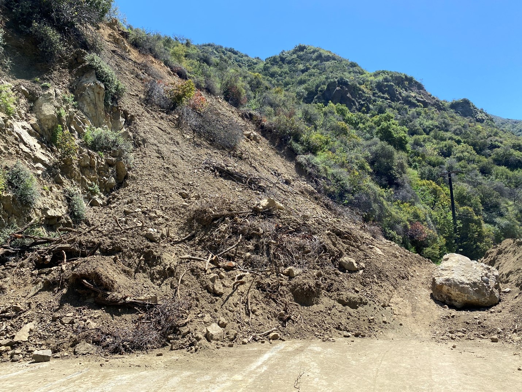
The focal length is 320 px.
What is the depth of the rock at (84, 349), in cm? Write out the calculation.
Edge pixels: (74, 350), (95, 348)
Actual span: about 24.8 cm
Span in the image = sqrt((95 - 74)^2 + (350 - 348)^2) = 21 px
Depth = focal length * actual span / span in the image = 320 * 24.8 / 21 = 377.9 cm
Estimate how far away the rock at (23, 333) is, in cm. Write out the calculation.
Edge pixels: (29, 322), (19, 342)
Actual span: about 25.8 cm
Span in the image = sqrt((29 - 19)^2 + (342 - 322)^2) = 22 px
Depth = focal length * actual span / span in the image = 320 * 25.8 / 22 = 375.3 cm
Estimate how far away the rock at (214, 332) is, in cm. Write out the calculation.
Edge pixels: (215, 323), (215, 340)
Actual span: about 24.6 cm
Span in the image = 340 - 323 = 17 px
Depth = focal length * actual span / span in the image = 320 * 24.6 / 17 = 463.1 cm
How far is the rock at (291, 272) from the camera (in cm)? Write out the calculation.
Edge pixels: (283, 269), (298, 274)
Actual span: about 29.2 cm
Span in the image = sqrt((298 - 283)^2 + (274 - 269)^2) = 16 px
Depth = focal length * actual span / span in the image = 320 * 29.2 / 16 = 584.0 cm
